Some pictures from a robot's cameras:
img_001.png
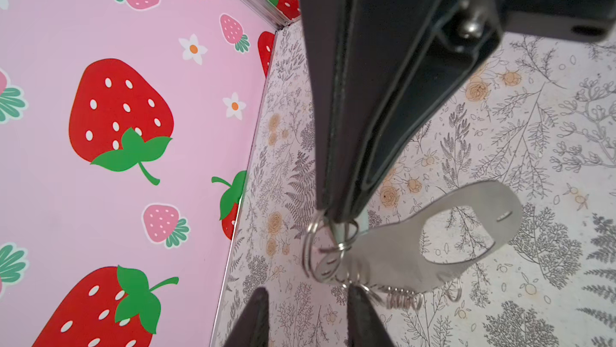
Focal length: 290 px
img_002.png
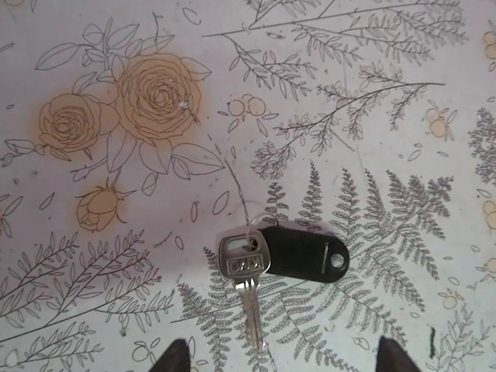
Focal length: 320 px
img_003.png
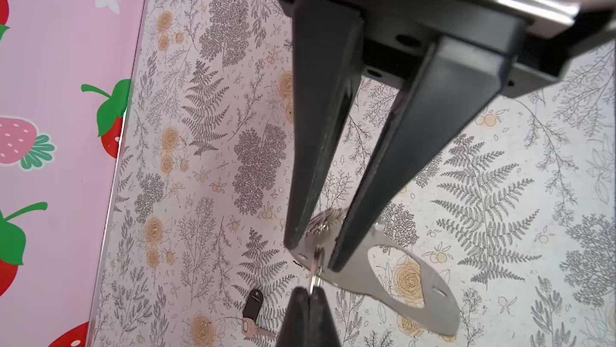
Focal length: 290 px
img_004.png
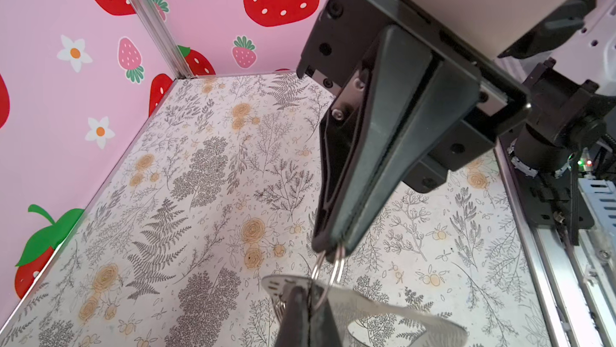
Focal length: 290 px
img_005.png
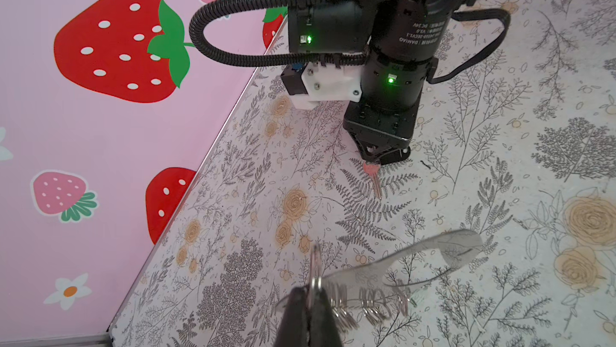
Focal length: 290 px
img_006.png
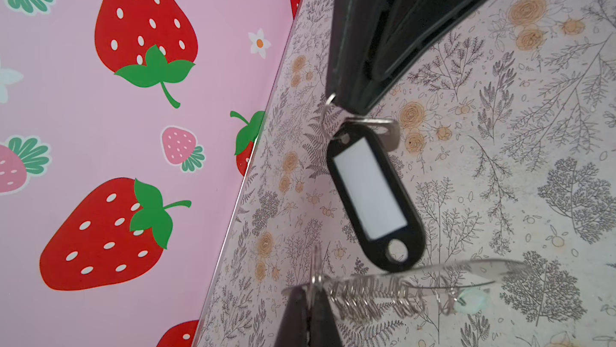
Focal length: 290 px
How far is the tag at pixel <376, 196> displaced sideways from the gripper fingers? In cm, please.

2.3 centimetres to the right

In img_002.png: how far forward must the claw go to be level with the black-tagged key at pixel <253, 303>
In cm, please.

5.3 centimetres

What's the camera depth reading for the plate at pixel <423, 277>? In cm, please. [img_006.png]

33.4 centimetres

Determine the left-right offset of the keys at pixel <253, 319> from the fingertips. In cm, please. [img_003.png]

7.3 centimetres to the left

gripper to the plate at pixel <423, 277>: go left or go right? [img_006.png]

Right

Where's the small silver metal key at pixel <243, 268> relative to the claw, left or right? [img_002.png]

Left

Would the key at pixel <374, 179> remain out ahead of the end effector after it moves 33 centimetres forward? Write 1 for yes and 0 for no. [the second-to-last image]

0

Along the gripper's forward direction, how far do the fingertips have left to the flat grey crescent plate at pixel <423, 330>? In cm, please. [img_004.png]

13.5 centimetres

